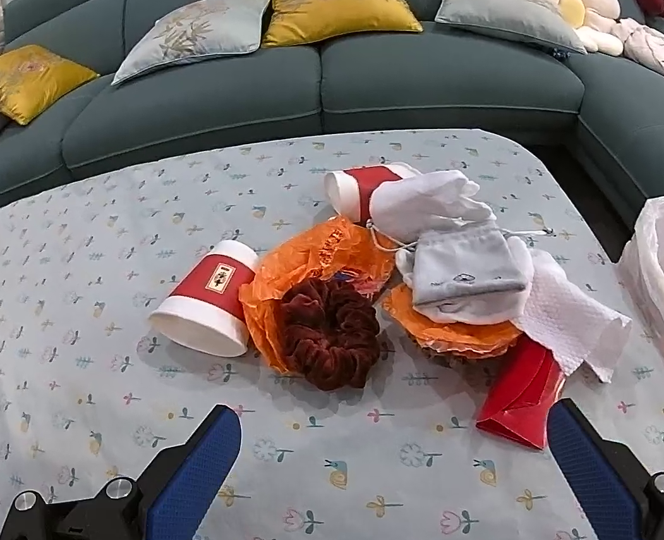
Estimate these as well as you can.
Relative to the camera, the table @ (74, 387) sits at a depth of 27.9 cm.
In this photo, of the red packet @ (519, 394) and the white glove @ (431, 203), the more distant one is the white glove.
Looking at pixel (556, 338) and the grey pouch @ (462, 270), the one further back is the grey pouch @ (462, 270).
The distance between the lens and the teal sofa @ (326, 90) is 82.8 cm.
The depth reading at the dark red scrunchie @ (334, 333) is 27.5 cm.
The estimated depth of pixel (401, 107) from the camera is 83.8 cm.
